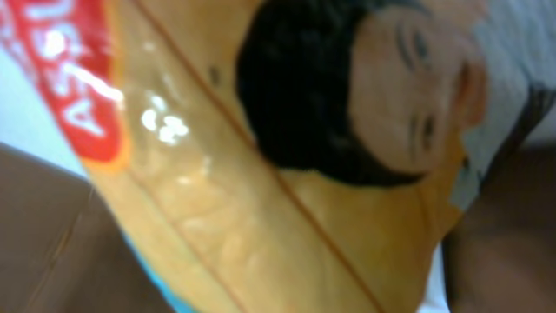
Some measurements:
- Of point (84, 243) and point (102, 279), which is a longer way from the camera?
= point (84, 243)
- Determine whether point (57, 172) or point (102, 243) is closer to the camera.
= point (102, 243)
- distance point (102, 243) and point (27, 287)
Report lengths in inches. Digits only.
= 9
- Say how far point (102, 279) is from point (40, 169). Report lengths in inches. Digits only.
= 13
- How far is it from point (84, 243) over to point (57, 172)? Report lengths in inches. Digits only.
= 8
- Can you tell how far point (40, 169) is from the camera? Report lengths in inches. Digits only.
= 26
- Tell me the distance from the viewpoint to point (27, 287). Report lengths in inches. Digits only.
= 24
